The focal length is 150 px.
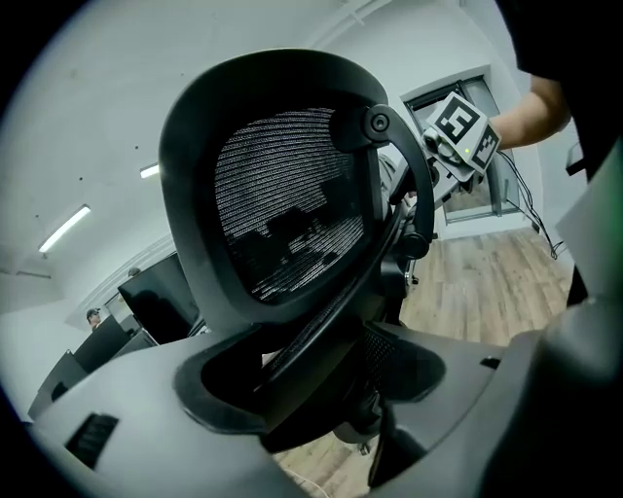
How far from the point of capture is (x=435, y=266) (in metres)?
1.32

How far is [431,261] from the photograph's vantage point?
1.42 metres

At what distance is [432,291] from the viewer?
111.0cm
